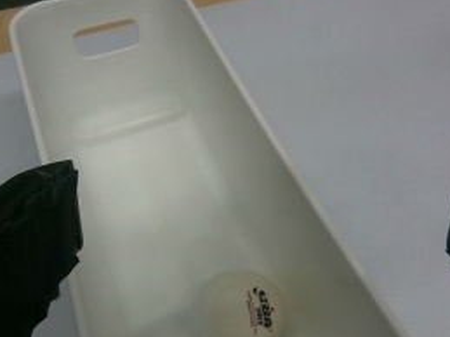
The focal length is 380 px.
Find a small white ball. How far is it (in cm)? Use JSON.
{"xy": [244, 296], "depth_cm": 21.6}
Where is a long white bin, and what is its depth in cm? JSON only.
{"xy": [197, 205], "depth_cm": 24.9}
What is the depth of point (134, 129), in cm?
27.9
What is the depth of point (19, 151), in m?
0.269
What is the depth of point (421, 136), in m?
0.288
